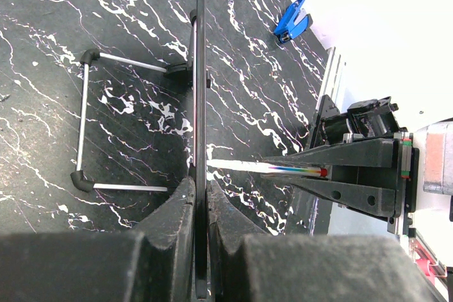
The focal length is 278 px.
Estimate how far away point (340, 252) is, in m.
0.03
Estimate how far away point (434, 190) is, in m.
0.16
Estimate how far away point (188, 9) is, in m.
0.43
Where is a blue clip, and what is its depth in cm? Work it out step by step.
Location: (292, 19)
Edges: (285, 11), (302, 32)
Apparent size = √((302 - 285)² + (32 - 11)²) = 27 px
Actual size ≈ 5.9 cm
Distance from the camera = focal length · actual size / apparent size = 278 · 5.9 / 27 = 60.7 cm
